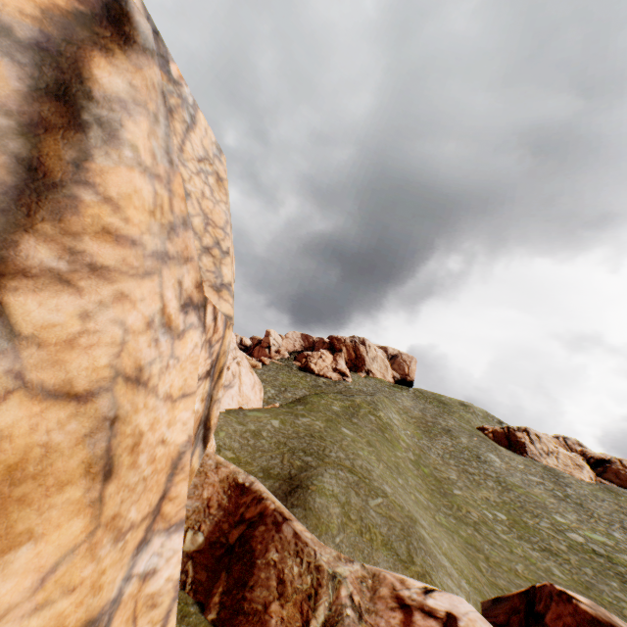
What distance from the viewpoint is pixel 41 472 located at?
115 inches

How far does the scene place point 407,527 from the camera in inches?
591

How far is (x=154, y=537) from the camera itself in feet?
15.8

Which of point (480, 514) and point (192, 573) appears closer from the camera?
point (192, 573)

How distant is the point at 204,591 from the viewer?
961 centimetres

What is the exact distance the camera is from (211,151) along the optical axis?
8.79 meters

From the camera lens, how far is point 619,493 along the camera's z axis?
41438mm

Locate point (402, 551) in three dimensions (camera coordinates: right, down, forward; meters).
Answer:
(3.78, 10.13, 13.37)

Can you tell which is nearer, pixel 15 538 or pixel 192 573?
pixel 15 538

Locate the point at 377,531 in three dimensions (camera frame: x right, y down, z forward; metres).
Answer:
(2.88, 9.79, 14.08)

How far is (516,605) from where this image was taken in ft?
38.8

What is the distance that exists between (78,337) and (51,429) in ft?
2.95

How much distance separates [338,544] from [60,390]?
1309 centimetres

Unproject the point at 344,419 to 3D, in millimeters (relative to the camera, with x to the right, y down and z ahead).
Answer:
(3084, 10622, 31328)

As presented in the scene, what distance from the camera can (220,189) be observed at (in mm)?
8938

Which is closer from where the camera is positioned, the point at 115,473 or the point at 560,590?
the point at 115,473

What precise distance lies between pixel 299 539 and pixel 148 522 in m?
7.67

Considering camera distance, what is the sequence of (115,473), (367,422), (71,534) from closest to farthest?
(71,534)
(115,473)
(367,422)

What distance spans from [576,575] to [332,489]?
59.2 feet

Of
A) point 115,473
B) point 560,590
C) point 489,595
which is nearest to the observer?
point 115,473

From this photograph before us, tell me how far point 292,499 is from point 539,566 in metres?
17.7

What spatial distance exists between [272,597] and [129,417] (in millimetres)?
8591

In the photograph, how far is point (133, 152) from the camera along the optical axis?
3.50 m
